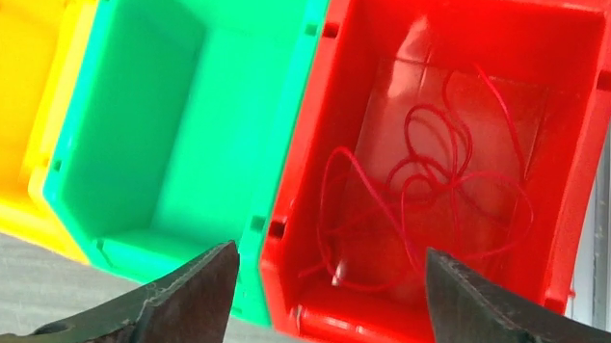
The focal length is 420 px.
Is the gripper lined up with the green bin at (168,111) to within 1.8 in? Answer in JSON.
Answer:
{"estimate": false}
Still short of the green bin at (168,111) after the jaws advance 11 in straight ahead? Answer in JSON.
Answer:
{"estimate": false}
